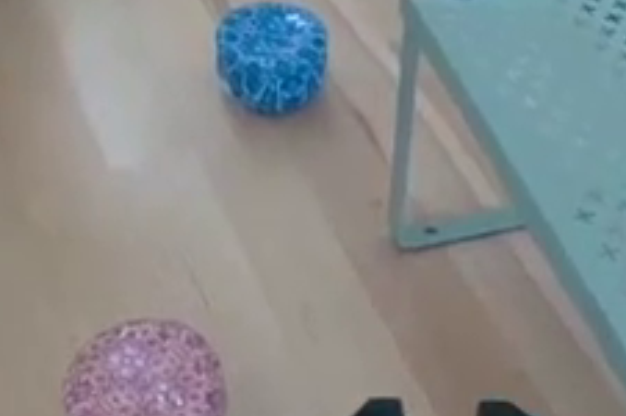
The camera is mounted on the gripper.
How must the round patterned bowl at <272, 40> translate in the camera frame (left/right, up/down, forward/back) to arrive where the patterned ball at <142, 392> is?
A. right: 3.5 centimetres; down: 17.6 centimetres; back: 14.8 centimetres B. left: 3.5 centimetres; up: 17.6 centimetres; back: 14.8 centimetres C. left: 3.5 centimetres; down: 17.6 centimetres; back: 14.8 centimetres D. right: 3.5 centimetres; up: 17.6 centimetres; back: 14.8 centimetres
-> C. left: 3.5 centimetres; down: 17.6 centimetres; back: 14.8 centimetres
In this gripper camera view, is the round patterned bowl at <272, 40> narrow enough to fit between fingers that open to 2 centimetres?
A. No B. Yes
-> A. No
